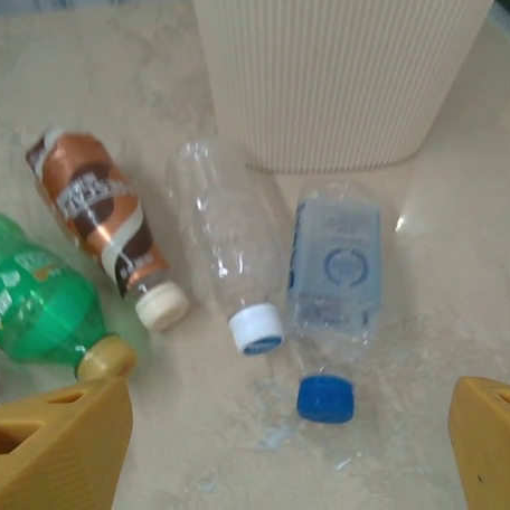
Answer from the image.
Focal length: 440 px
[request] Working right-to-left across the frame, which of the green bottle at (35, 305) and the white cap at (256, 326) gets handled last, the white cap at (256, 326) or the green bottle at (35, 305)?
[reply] the green bottle
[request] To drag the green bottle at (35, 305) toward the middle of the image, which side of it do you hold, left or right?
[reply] right
